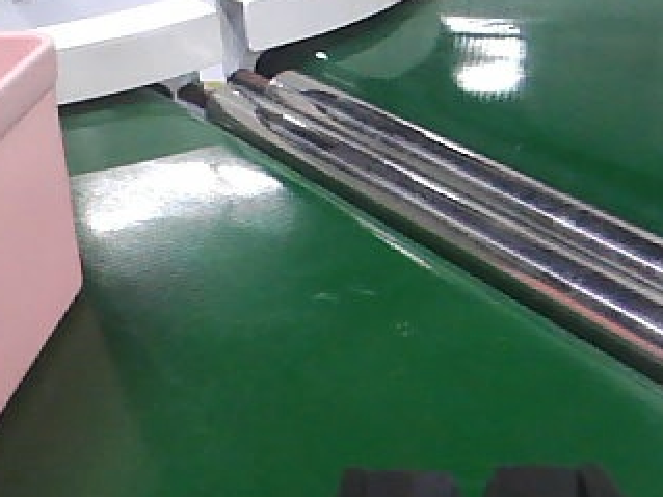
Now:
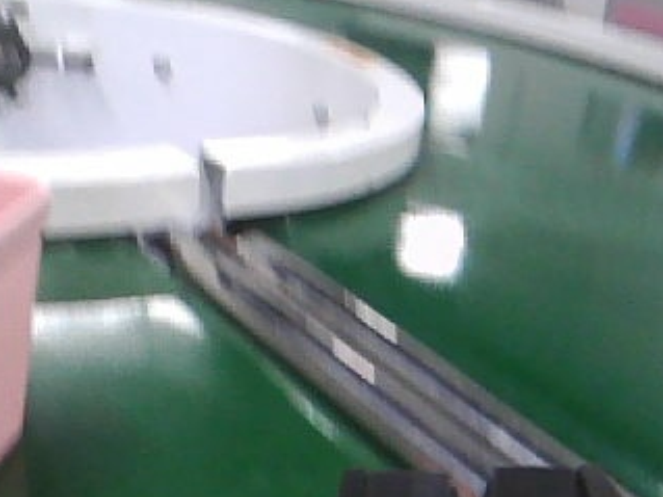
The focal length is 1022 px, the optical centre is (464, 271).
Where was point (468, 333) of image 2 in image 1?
[521, 129]
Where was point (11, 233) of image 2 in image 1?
[17, 89]
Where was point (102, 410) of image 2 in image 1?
[161, 259]
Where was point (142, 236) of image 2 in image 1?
[172, 86]
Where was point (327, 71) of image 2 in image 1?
out of view
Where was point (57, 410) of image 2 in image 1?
[117, 266]
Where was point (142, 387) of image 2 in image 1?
[197, 232]
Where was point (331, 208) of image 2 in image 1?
[363, 31]
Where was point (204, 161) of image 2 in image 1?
[219, 0]
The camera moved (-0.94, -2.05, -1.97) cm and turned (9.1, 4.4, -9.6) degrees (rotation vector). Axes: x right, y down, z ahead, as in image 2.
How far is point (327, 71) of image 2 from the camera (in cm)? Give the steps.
Match in image 1: out of view, so can't triangulate
Depth by eye: about 99.8 cm
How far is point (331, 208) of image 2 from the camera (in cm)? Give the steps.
Match in image 1: (363, 31)
Lens distortion: small
With the camera's turn undone = (363, 31) rotated by (-9.1, -4.4, 9.6) degrees = (314, 176)
Shift in y = 176 - 208 = -32 px
Pixels from centre = 176 - 271 = -95 px
Depth = (focal length * move down - pixels from centre * move ahead) / shift = (1022 * (-2.05) - (-95) * (-1.97)) / (-32) = (-2095.1 - 187.15) / (-32) = -2282.25 / (-32) = 71.3 cm
